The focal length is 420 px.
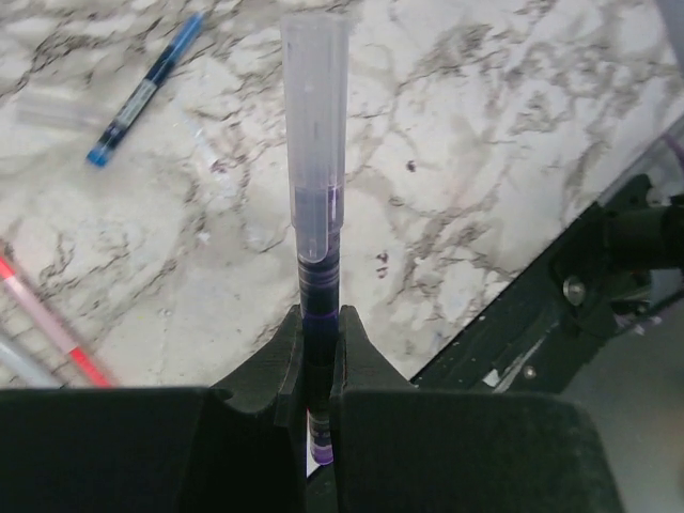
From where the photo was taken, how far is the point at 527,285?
1.292 ft

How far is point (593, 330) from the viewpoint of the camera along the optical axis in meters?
0.430

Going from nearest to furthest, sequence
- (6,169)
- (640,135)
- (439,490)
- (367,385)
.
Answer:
(439,490) → (367,385) → (6,169) → (640,135)

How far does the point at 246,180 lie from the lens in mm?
278

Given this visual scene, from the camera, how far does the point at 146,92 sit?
247mm

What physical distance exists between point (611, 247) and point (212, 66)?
409 millimetres

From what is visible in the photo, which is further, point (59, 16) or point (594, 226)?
point (594, 226)

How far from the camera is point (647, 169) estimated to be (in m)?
0.491

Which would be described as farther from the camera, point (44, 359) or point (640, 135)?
point (640, 135)

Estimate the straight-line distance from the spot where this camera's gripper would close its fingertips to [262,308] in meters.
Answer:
0.140

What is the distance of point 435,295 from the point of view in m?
0.345

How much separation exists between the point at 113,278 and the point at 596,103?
49.8cm

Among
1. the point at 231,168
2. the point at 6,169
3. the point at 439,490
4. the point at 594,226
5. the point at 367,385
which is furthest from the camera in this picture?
the point at 594,226

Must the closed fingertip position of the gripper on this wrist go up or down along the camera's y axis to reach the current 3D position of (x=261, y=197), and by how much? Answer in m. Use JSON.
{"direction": "up", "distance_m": 0.062}

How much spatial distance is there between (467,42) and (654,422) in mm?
468

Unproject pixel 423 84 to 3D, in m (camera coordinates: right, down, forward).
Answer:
(0.065, -0.147, 0.348)

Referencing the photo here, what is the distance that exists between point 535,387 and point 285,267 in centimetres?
26.6

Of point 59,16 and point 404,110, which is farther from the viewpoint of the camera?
point 404,110

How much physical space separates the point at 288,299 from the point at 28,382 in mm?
150

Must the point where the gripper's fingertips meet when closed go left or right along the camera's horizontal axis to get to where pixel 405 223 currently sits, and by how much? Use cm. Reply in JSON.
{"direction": "right", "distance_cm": 5.4}

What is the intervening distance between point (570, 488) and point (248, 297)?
26.0cm

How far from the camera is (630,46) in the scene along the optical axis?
1.604 feet

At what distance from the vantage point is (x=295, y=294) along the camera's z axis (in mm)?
291

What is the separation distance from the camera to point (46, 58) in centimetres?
23.0

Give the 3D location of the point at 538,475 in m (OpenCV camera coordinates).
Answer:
(0.014, 0.015, 0.029)

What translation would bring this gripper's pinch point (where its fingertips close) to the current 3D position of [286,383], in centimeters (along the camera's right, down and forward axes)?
(-0.5, 0.5, -6.8)

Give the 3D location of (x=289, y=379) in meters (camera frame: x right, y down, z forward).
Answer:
(-0.011, 0.023, 0.083)
